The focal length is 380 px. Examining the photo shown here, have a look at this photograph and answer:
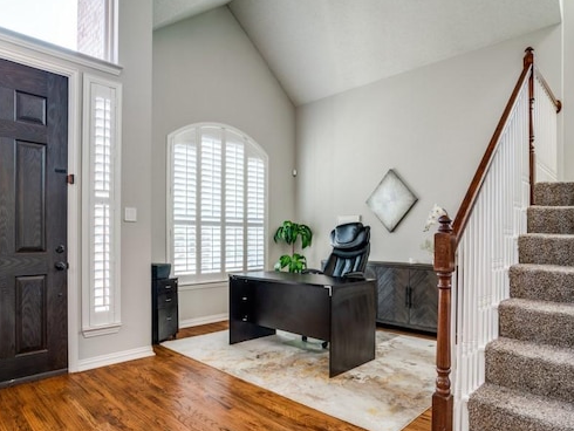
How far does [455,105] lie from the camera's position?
4.79 metres

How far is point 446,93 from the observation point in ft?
16.0

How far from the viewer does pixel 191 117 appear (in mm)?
5242

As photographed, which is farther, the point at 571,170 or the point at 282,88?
the point at 282,88

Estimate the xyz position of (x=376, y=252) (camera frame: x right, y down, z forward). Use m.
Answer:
(1.28, 0.53, 5.40)

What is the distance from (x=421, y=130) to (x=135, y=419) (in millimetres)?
4536

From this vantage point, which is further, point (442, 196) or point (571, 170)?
point (442, 196)

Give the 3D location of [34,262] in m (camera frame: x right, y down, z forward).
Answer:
(-2.01, 0.38, 3.08)

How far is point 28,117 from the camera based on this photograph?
3115mm

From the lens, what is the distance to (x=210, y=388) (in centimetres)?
286

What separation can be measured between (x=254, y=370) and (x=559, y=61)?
4368 millimetres

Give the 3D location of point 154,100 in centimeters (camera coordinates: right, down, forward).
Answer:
(-165, -142, 490)

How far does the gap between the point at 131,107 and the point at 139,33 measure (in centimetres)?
72

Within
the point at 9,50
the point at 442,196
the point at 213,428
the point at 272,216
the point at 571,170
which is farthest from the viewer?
the point at 272,216

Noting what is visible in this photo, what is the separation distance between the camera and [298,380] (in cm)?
299

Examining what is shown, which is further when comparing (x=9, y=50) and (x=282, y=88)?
(x=282, y=88)

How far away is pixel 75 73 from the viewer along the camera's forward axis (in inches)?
132

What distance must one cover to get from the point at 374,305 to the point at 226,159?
10.2ft

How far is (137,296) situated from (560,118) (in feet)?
15.3

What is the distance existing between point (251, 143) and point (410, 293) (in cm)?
317

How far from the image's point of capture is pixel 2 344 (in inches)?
114

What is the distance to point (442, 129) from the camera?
488cm

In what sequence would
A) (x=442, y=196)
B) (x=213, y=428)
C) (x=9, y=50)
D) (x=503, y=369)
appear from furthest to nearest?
(x=442, y=196) → (x=9, y=50) → (x=213, y=428) → (x=503, y=369)
